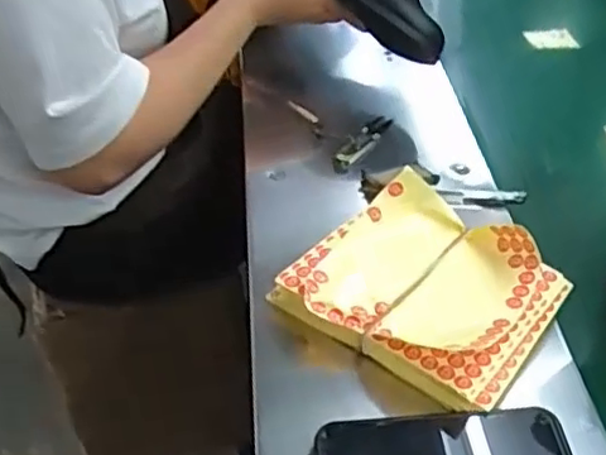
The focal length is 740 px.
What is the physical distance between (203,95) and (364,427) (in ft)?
1.30

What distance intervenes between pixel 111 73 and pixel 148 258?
0.33 meters

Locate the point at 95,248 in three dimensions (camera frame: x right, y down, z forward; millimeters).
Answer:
(-242, 25, 911)

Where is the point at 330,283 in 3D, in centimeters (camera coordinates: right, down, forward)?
(2.1, 4.3, 56.3)

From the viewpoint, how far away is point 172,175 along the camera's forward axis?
84.4 centimetres

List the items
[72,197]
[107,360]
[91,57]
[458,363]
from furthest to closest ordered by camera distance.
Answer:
1. [107,360]
2. [72,197]
3. [91,57]
4. [458,363]

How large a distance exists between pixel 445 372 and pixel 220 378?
0.66 meters

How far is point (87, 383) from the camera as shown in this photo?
110.8 cm

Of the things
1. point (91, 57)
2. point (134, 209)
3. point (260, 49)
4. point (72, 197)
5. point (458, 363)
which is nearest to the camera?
point (458, 363)

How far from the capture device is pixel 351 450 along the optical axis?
48.2 centimetres

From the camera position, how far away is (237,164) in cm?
85.7

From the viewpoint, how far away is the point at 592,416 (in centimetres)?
79.5

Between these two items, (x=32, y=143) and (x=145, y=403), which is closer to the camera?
(x=32, y=143)

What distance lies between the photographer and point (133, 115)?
2.220 ft

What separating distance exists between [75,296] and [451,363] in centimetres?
57.0

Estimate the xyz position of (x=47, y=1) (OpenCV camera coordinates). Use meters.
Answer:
(-0.186, -0.166, 0.574)

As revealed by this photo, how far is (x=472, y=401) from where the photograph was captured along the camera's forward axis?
498 mm

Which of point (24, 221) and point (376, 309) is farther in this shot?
point (24, 221)

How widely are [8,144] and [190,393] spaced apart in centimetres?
56.2

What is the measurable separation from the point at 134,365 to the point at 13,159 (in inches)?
18.32

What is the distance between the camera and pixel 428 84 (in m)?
1.48

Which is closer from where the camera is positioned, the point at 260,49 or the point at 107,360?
the point at 260,49

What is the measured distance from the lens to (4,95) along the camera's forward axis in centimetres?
63.1
